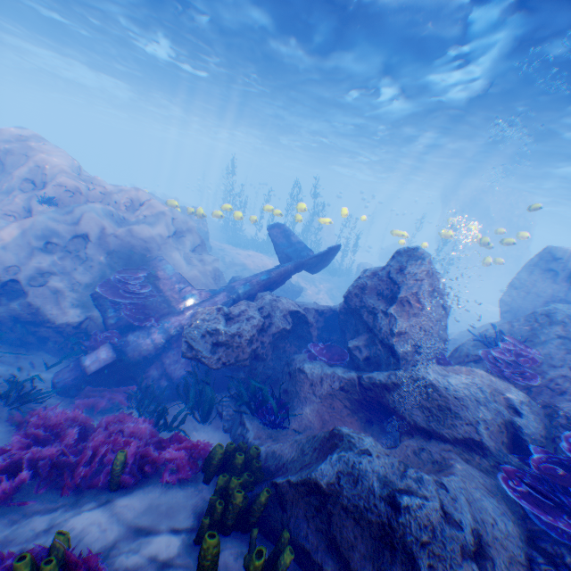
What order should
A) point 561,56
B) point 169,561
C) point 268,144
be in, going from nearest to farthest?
point 169,561 < point 561,56 < point 268,144

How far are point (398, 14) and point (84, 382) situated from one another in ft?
52.2

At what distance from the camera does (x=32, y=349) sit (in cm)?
953

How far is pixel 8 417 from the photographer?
5.49 meters

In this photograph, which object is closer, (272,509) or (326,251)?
(272,509)

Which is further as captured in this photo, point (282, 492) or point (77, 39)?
point (77, 39)

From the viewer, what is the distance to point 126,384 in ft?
27.9

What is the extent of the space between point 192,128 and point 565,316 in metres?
51.9

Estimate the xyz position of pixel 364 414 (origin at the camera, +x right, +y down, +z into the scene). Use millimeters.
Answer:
(1882, 3073, 6805)

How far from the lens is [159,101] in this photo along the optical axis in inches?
1313

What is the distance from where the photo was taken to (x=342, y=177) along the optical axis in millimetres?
61031

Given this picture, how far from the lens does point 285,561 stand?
315cm

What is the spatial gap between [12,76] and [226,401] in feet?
199

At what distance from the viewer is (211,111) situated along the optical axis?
32.0 metres

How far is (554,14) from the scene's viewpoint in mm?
8703

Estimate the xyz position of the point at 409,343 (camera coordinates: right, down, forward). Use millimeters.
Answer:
(2911, 1377, 6727)

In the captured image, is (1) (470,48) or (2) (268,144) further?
(2) (268,144)

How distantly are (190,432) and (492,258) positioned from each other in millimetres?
38228

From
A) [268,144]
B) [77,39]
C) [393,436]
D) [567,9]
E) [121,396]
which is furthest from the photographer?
[268,144]

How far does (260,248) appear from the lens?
27844 millimetres

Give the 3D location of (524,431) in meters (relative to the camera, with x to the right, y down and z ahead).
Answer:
(3.87, 2.37, 4.63)

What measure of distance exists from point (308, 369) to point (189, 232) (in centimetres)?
849

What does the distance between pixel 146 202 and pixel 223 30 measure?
978 centimetres
